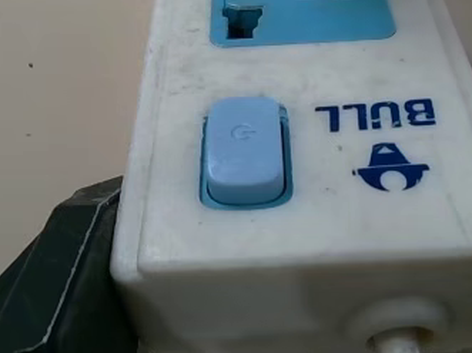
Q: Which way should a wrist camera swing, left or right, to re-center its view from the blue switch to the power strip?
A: right
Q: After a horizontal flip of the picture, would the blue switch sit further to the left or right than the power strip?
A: right
